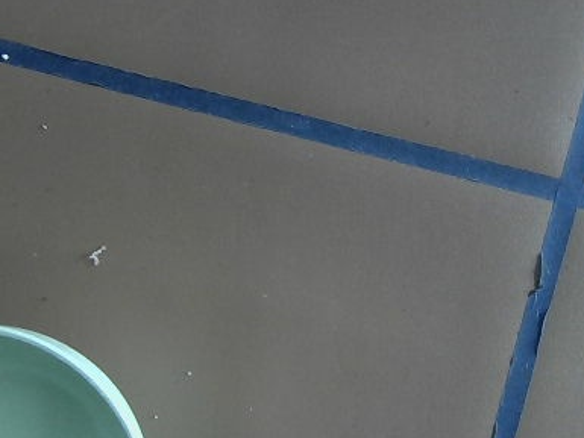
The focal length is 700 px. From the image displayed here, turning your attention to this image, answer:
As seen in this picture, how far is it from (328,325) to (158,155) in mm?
105

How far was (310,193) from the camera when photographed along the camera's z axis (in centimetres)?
30.6

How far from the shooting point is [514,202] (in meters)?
0.31

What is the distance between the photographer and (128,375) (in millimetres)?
309

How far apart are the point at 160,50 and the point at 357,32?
86 mm

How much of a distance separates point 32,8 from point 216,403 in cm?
19.1

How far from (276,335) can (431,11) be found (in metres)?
0.16

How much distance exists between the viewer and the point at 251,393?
0.31 meters

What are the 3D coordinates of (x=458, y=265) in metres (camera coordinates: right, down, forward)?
(0.072, 0.020, 0.307)

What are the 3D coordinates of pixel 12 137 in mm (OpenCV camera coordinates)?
(-123, -36, 304)

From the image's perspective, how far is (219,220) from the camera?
306 mm

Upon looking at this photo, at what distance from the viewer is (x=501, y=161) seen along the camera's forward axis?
30.5 cm

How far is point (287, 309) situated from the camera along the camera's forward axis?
1.009 feet

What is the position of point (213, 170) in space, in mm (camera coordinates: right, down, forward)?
(-34, -21, 305)

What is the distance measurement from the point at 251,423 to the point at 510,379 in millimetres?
115

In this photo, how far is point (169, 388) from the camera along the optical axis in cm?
30.9

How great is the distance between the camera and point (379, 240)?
0.31 metres

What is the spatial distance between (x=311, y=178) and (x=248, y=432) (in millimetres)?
116
